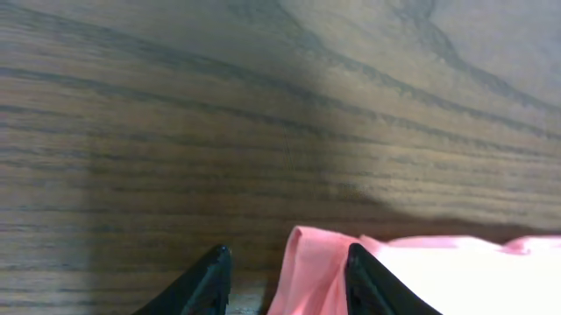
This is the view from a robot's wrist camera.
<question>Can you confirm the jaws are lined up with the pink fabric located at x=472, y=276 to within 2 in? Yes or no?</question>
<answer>no</answer>
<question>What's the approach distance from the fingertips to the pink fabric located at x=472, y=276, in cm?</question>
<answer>~1.9 cm</answer>
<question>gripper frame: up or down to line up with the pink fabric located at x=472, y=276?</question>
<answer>down</answer>
